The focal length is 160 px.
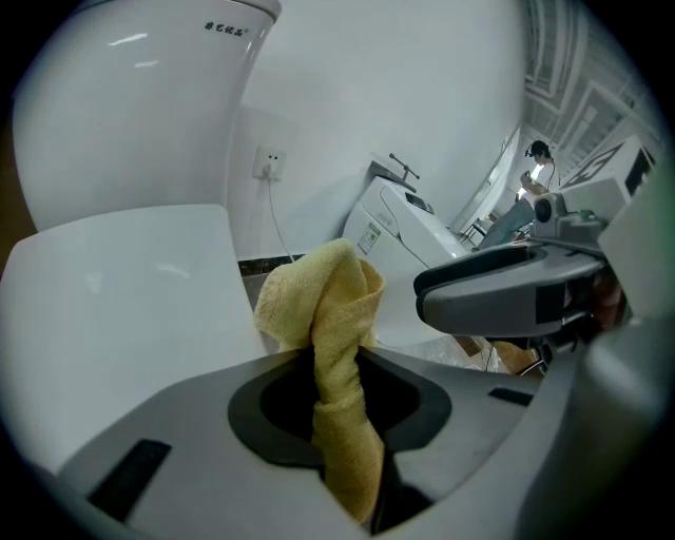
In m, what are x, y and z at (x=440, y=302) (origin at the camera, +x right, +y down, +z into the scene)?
(0.051, 0.016, 0.070)

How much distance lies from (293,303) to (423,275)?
0.10 m

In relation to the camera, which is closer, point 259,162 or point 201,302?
point 201,302

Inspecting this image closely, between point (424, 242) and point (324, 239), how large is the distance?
46.5 cm

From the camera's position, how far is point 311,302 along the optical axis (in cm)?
7.9

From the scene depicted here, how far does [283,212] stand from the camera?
1.738ft

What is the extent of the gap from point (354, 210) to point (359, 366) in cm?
63.2

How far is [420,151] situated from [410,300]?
748 mm

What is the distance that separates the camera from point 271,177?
396 millimetres

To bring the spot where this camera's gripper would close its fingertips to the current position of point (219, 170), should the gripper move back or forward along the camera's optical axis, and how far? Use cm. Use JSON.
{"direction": "forward", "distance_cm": 6.6}

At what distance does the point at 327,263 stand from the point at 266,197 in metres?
0.48

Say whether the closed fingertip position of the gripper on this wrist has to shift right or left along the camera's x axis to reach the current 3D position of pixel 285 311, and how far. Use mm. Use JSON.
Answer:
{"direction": "left", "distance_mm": 32}

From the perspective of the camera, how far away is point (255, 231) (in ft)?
1.70

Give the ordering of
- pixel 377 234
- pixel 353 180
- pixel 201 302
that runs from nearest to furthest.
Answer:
pixel 201 302
pixel 377 234
pixel 353 180

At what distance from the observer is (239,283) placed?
5.41 inches

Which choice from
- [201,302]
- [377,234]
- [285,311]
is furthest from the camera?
[377,234]

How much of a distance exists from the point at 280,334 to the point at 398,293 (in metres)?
0.52

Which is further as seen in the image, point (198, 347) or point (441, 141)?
point (441, 141)

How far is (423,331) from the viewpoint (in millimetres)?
559

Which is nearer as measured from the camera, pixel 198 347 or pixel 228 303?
pixel 198 347

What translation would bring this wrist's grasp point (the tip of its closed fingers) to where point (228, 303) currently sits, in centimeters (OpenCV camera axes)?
(-10.1, -2.5, 1.0)

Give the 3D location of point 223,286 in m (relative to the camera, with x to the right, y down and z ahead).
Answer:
(-0.102, 0.015, 0.126)

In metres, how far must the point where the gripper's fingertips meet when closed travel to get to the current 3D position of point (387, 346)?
0.69

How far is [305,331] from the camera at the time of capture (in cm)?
8.2

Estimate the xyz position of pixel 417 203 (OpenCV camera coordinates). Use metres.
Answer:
(0.292, -0.242, 0.516)

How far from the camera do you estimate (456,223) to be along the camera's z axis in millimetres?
2223

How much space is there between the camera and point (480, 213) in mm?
2760
